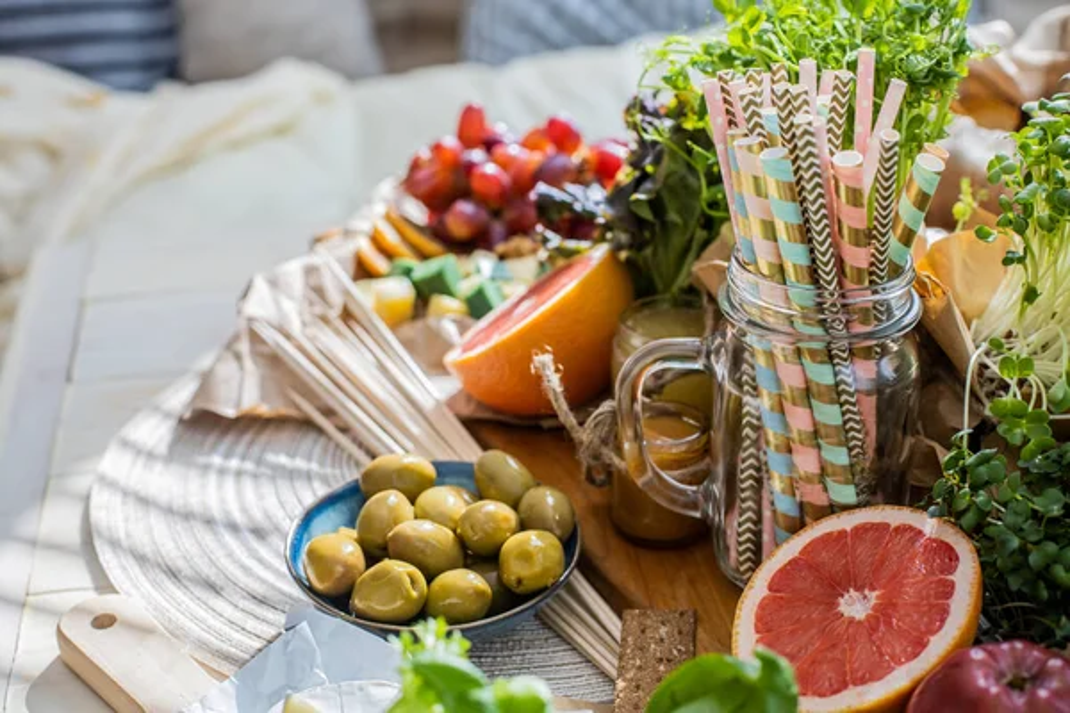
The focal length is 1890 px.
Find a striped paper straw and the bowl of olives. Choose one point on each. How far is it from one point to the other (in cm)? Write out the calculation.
Striped paper straw: pixel (773, 352), depth ≈ 73.7 cm
Bowl of olives: pixel (436, 544), depth ≈ 77.8 cm
Gap in the image plane ≈ 15.5 cm
Depth gap = 77.8 - 73.7 = 4.1 cm
Total distance = √(gap in the image plane² + depth gap²) = √(15.5² + 4.1²) = 16.0 cm
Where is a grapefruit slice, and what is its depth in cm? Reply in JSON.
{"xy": [544, 327], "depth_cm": 89.7}
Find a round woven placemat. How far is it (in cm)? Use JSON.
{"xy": [236, 533], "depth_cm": 87.0}
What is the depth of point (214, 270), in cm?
117.4
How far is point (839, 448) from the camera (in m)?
0.740
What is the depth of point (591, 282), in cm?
90.6
